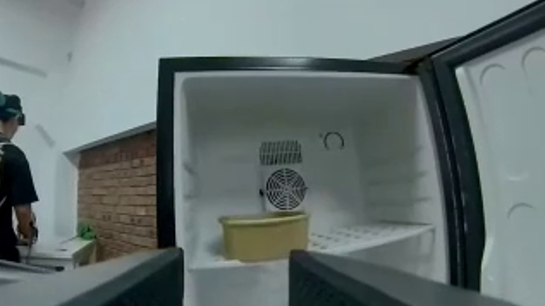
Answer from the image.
> Measure the container for me, longest side. In cm, please.
Approx. 10.4 cm
> How far does the camera sit from the container? In cm, please.
Approx. 29.5 cm
